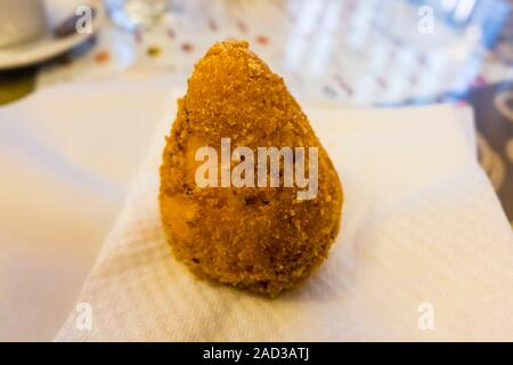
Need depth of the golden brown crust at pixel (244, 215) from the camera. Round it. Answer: 28 centimeters.
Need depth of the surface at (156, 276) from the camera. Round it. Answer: 30 centimeters.
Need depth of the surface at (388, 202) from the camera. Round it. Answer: 33 centimeters.
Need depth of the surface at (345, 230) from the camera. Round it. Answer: 33 centimeters.
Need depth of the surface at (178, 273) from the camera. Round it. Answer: 31 centimeters.
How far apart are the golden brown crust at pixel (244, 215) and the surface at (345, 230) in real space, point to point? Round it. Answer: 6 centimeters.
